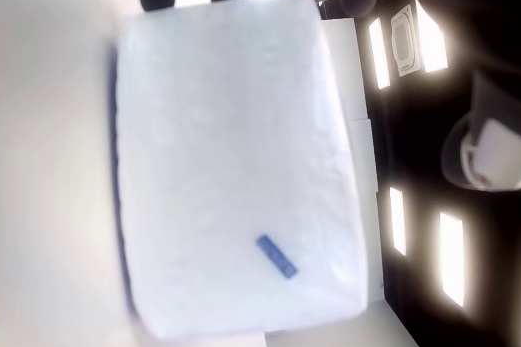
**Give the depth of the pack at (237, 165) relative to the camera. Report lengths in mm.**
111 millimetres

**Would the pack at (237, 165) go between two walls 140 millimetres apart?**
yes

